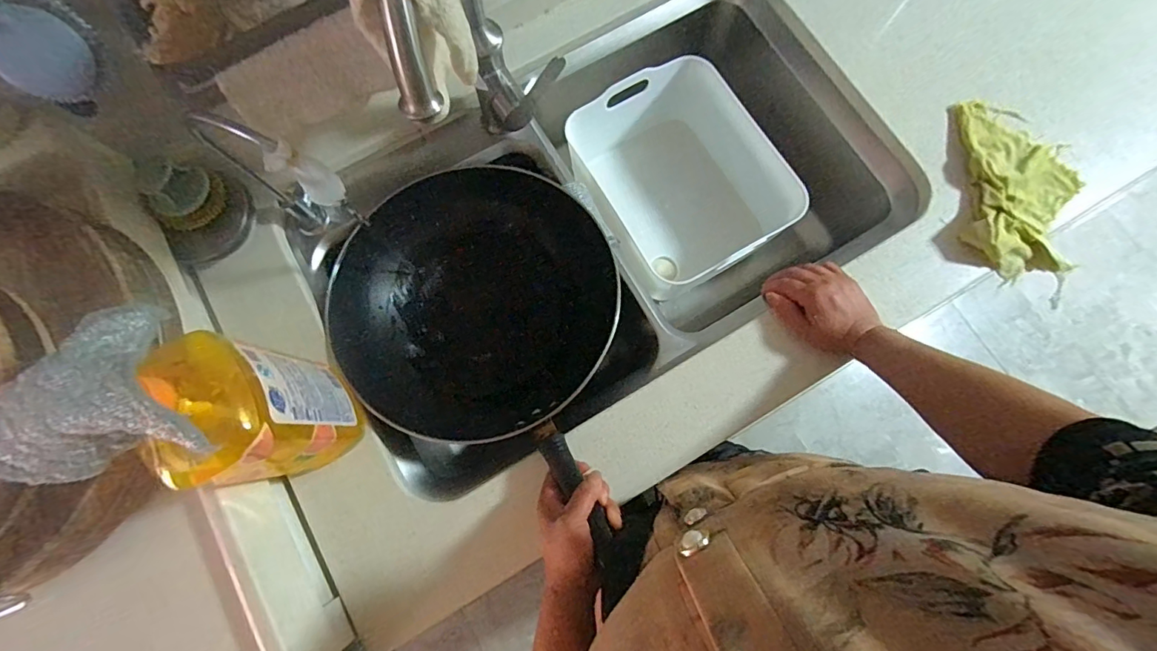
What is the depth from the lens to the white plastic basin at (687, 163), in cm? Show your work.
Edges: (619, 81), (739, 262)
True size across the line of sight ≈ 33.0 cm
Apparent size = √((739 − 619)² + (262 − 81)²) = 217 px
Focal length ≈ 490 px
Depth = focal length × true size ÷ apparent size = 490 × 33.0 ÷ 217 = 74.5 cm
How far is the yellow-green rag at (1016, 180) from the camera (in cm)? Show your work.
Edges: (1009, 111), (1009, 282)
True size across the line of sight ≈ 20.7 cm
Apparent size = 282 − 111 = 171 px
Depth = focal length × true size ÷ apparent size = 490 × 20.7 ÷ 171 = 59.3 cm
